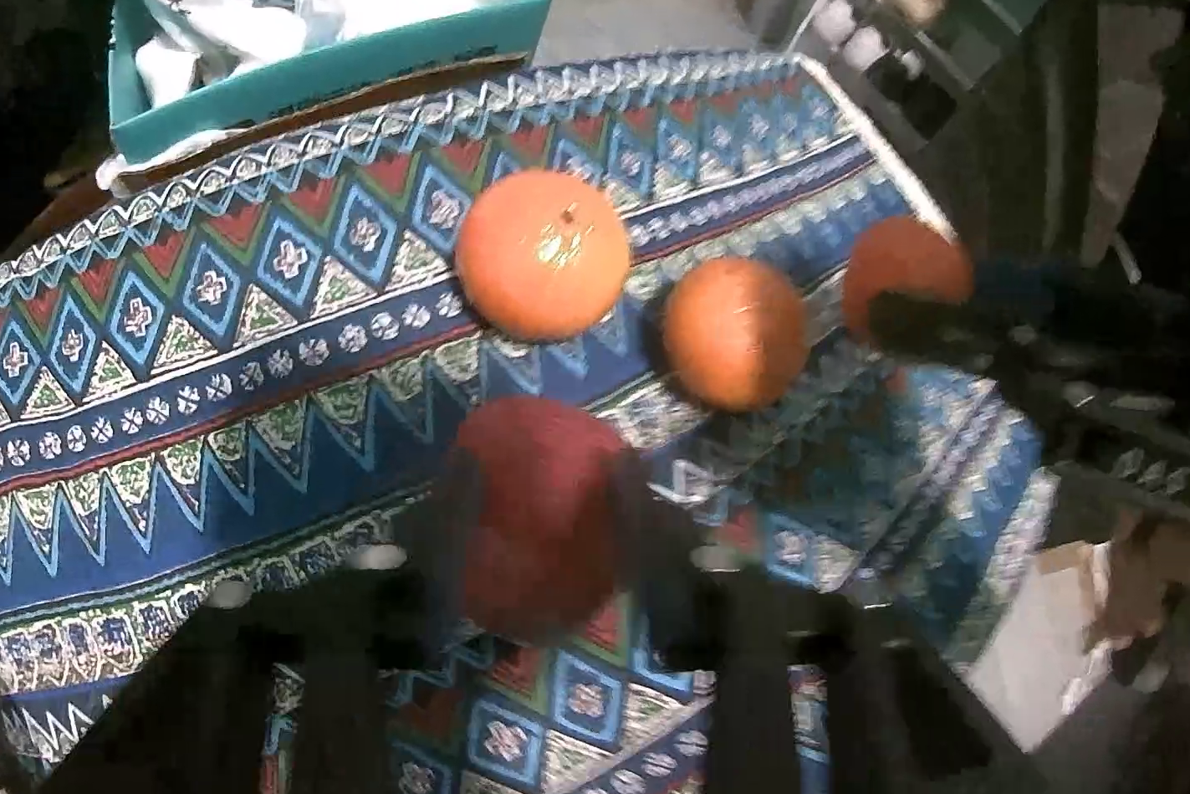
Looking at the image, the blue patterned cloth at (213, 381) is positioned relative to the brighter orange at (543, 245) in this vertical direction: down.
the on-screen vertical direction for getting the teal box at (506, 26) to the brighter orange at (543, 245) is down
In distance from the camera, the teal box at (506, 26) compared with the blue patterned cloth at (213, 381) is farther.
